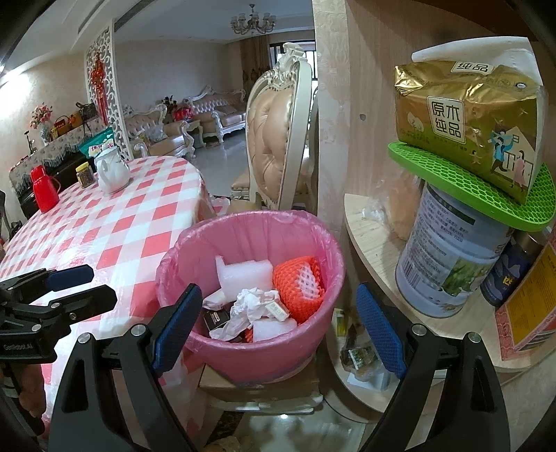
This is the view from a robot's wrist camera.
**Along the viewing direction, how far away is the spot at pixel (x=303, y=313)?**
about 29.6 cm

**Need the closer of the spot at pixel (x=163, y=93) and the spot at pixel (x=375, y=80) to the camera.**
the spot at pixel (x=375, y=80)

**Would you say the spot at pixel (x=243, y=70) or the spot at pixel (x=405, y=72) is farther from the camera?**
the spot at pixel (x=243, y=70)

